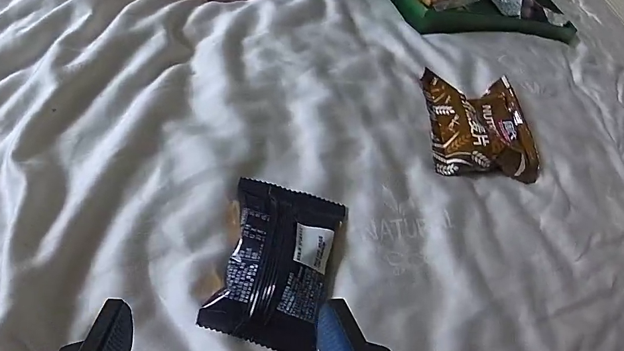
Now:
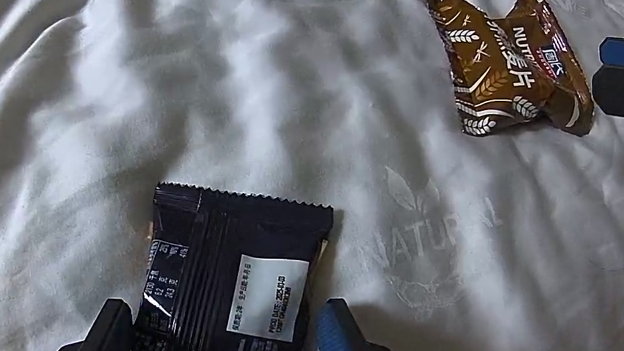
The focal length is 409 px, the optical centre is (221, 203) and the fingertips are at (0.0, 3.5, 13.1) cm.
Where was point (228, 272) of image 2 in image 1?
[287, 229]
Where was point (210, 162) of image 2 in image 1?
[278, 169]
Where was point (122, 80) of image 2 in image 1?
[225, 114]
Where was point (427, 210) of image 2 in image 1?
[405, 213]
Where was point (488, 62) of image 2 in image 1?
[458, 128]
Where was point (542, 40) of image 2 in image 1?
[505, 114]
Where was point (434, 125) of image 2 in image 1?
[416, 165]
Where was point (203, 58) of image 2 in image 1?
[275, 107]
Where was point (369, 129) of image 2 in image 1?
[373, 162]
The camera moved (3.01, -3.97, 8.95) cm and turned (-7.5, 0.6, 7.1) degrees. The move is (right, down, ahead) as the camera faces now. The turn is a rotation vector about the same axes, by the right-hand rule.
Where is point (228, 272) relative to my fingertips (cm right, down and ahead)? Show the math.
Same point in image 1: (287, 229)
Lens distortion: small
Corrected for the turn = (287, 229) rotated by (7.5, -0.6, -7.1) degrees = (282, 167)
Shift in y = 167 - 272 = -105 px
Pixels from centre = 167 - 203 = -36 px
Depth = (focal length * move down - pixels from centre * move ahead) / shift = (409 * (-3.97) - (-36) * 8.95) / (-105) = (-1623.73 - (-322.2)) / (-105) = -1301.53 / (-105) = 12.4 cm
Right of the camera = (x - centre x) * depth / focal length = (228 - 221) * 12.4 / 409 = 0.2 cm
Down from the camera = (y - centre y) * depth / focal length = (272 - 203) * 12.4 / 409 = 2.1 cm
From the fingertips = (right, down, depth) - fingertips = (0.2, 2.1, 12.4) - (0.0, 3.5, 13.1) = (0.2, -1.4, -0.7) cm
Between the fingers? maybe
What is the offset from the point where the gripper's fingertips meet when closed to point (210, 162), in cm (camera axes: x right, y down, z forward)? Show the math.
Same point in image 1: (278, 169)
Lens distortion: small
Corrected for the turn = (278, 169) rotated by (7.5, -0.6, -7.1) degrees = (267, 108)
Shift in x = 267 - 210 = 57 px
Pixels from centre = 267 - 221 = 46 px
Depth = (focal length * move right - pixels from centre * move ahead) / shift = (409 * 3.01 - 46 * 8.95) / 57 = (1231.09 - 411.7) / 57 = 819.39 / 57 = 14.4 cm
Right of the camera = (x - centre x) * depth / focal length = (210 - 221) * 14.4 / 409 = -0.4 cm
Down from the camera = (y - centre y) * depth / focal length = (162 - 203) * 14.4 / 409 = -1.4 cm
From the fingertips = (right, down, depth) - fingertips = (-0.4, -1.4, 14.4) - (0.0, 3.5, 13.1) = (-0.4, -4.9, 1.3) cm
Between the fingers? no
